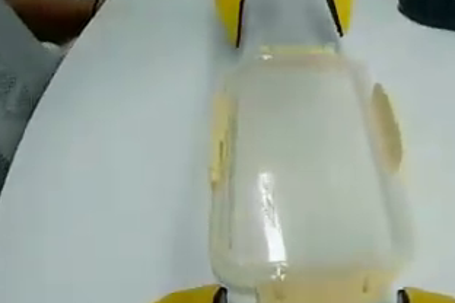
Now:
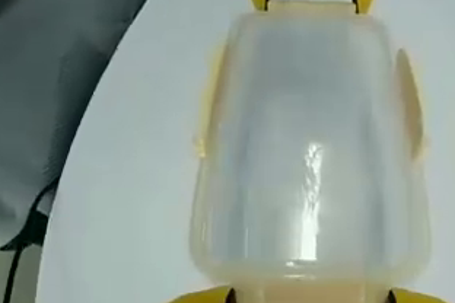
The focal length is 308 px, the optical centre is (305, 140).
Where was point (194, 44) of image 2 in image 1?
out of view
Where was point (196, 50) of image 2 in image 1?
out of view
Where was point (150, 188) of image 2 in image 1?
out of view
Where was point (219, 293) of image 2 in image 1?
on the gripper
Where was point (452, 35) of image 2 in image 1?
out of view
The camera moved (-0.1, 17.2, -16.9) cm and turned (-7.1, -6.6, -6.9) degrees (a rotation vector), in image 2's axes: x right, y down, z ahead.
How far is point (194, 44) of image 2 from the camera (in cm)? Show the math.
In image 1: out of view, so can't triangulate
Estimated depth ≈ 30.9 cm
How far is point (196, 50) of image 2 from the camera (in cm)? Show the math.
In image 1: out of view, so can't triangulate
Estimated depth ≈ 30.4 cm
